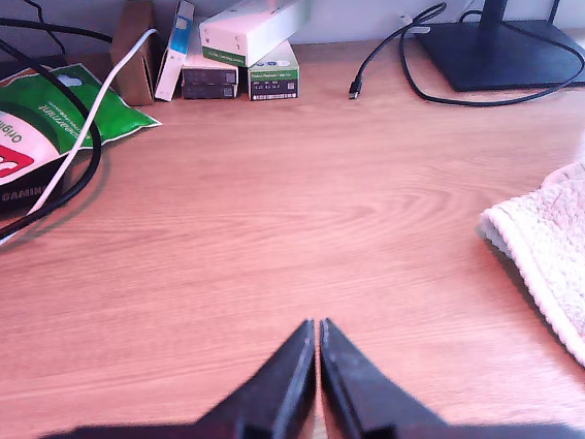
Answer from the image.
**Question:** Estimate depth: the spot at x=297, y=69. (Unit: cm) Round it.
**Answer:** 48 cm

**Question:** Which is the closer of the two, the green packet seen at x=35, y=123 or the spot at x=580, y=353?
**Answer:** the spot at x=580, y=353

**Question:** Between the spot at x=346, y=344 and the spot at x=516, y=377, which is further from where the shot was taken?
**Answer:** the spot at x=516, y=377

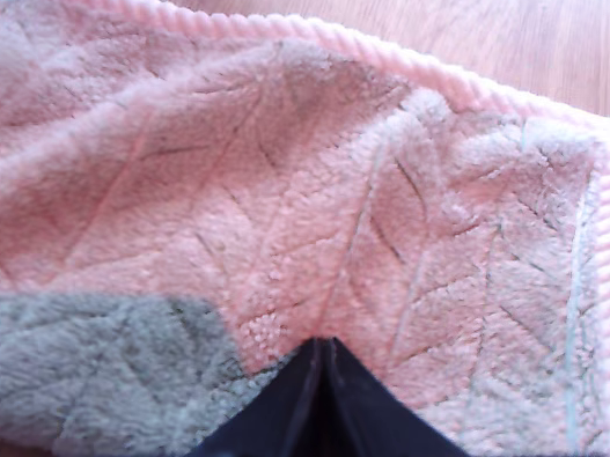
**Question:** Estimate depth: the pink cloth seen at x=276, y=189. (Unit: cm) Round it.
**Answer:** 14 cm

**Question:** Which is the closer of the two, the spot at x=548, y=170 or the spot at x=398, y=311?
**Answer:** the spot at x=398, y=311

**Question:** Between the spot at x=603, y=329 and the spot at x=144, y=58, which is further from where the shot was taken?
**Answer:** the spot at x=144, y=58

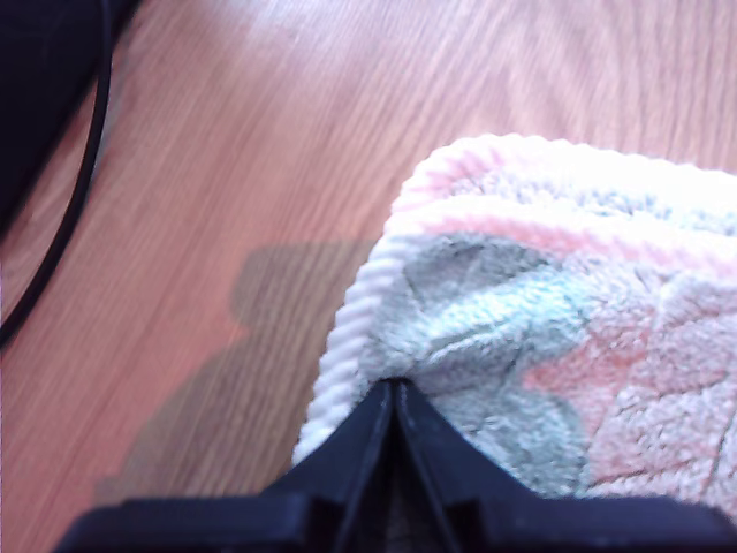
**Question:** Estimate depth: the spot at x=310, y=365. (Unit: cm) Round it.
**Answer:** 15 cm

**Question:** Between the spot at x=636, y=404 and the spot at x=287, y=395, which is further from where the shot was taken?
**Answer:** the spot at x=287, y=395

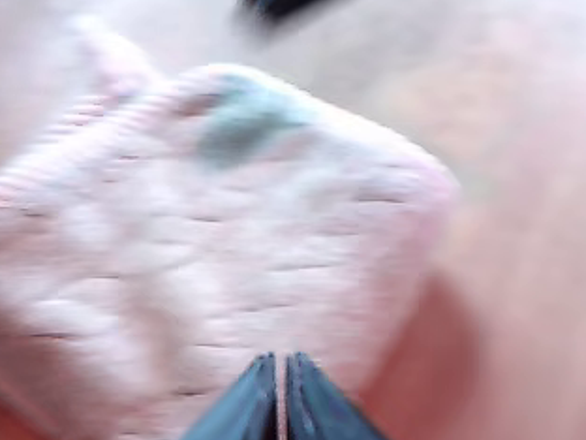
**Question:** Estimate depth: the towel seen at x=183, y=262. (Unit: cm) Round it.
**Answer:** 29 cm

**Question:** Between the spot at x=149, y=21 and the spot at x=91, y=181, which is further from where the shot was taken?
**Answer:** the spot at x=149, y=21

